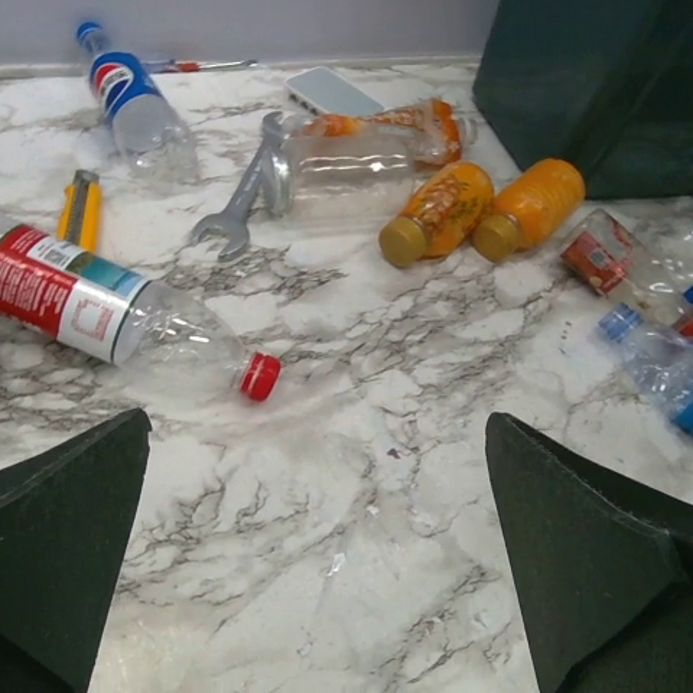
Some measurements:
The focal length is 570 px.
[request] Measuring in pixels up from the bottom edge of the photo, is the wrench at (230,223) at a lesser height than the red cap at (262,374)?
[reply] no
[request] To approach the blue-capped bottle at (153,137) from its side facing away from the gripper, should you come in from the left or right, in the camera's view?
[reply] left
[request] If you rotated the image a full 360 degrees, which side of the blue cap at (618,324) would the wrench at (230,223) be on, right or left?
[reply] left
[request] Suppose a hand presses on the camera-view left side of the red cap at (262,374) and shoves it sideways; will the red cap at (262,374) go toward the gripper or away from the gripper?
[reply] toward the gripper
[request] Suppose the wrench at (230,223) is to be moved into the blue cap at (618,324)'s column of the photo. Is the needed shift toward the left?
[reply] no
[request] Would pushing the blue-capped bottle at (153,137) away from the red cap at (262,374) send it rightward in this image?
[reply] no
